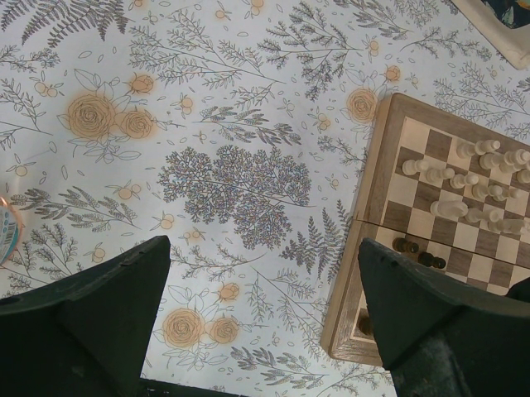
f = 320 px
Scanning the image from left to right, is the pale pawn at <411, 167> passed before the pale orange bottle at <10, 223>? No.
Looking through the back of a transparency of this image, is the dark brown pawn at <400, 244> on the right or left of the pale orange bottle at <10, 223>? Left.
